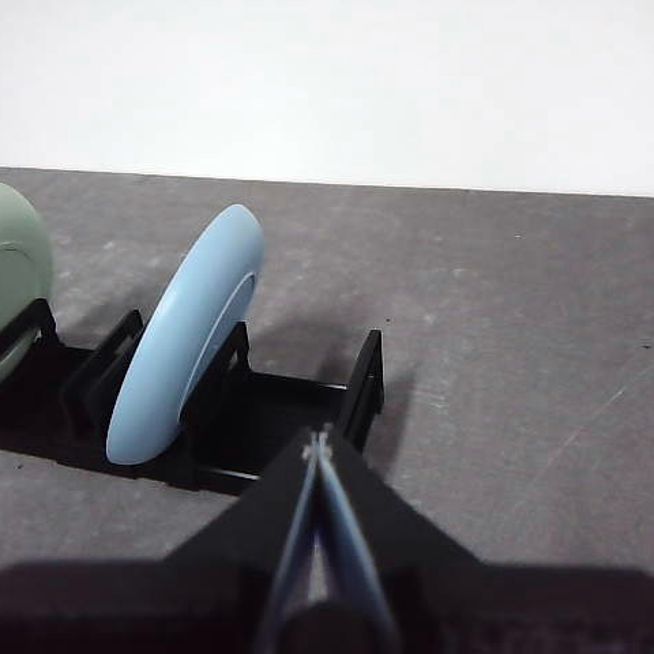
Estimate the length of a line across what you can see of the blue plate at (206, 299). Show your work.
Physical size ≈ 18.0 cm
Opposite edges: (114, 463), (253, 217)
Size in the image = √((253 - 114)² + (463 - 217)²) = 283 px
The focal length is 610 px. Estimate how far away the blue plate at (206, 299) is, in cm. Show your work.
Depth = focal length · physical size / size in the image = 610 · 18.0 / 283 = 38.8 cm
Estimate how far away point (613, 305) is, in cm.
57.3
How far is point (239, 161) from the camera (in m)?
0.87
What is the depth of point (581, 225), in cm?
69.1
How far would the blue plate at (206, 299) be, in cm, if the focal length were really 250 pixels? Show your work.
Depth = focal length · physical size / size in the image = 250 · 18.0 / 283 = 15.9 cm
